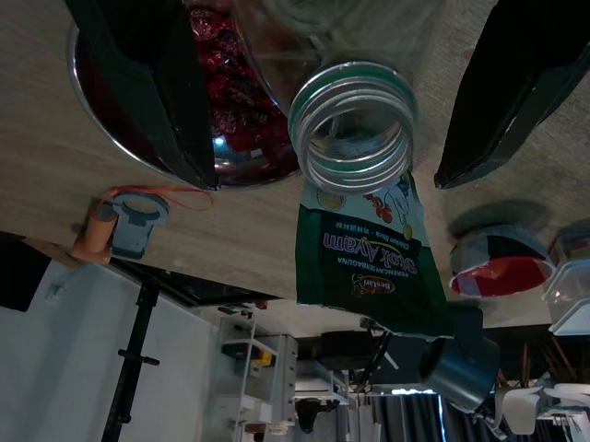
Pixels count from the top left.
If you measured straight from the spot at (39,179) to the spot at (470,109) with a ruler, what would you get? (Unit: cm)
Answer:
49.3
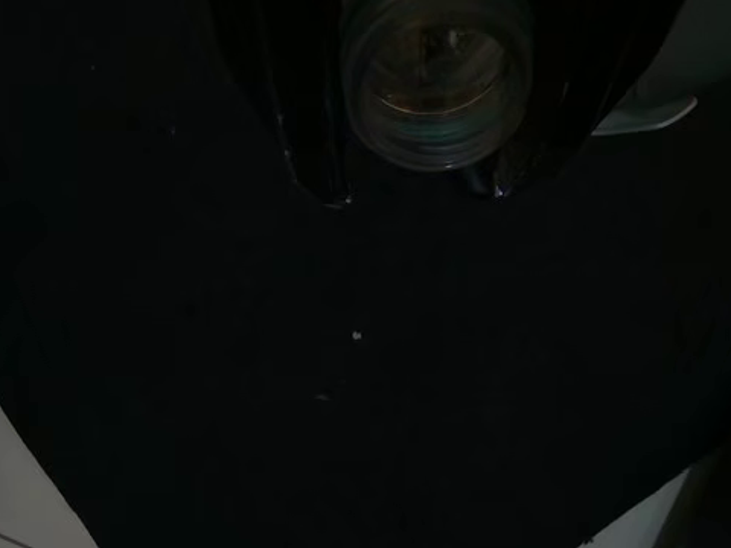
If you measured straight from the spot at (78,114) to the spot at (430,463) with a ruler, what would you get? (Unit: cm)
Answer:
51.9
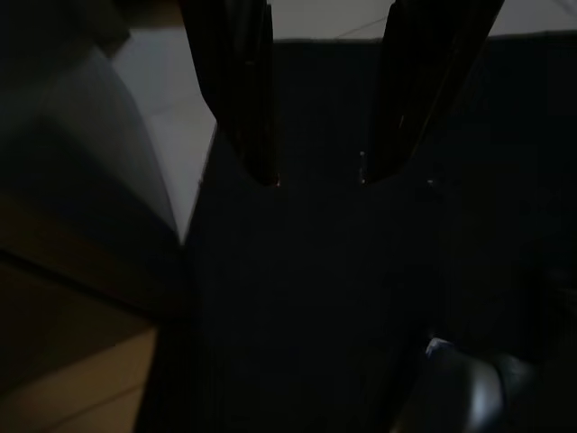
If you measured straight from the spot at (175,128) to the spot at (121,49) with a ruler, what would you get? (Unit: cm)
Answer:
27.4
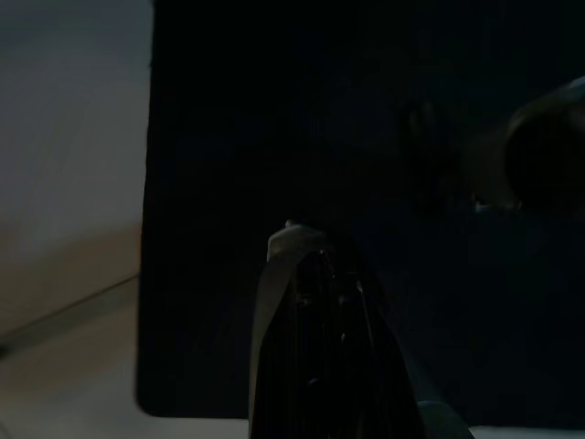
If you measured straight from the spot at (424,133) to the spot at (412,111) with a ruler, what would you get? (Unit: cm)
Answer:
4.1
